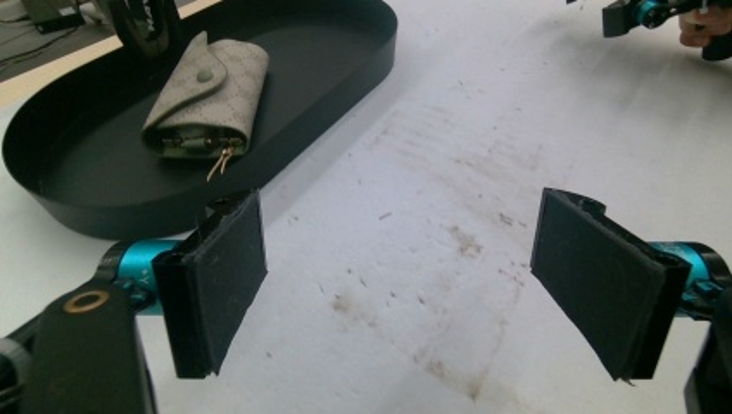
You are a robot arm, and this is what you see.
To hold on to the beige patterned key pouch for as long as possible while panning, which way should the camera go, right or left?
left
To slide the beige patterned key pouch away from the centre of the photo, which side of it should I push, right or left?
right
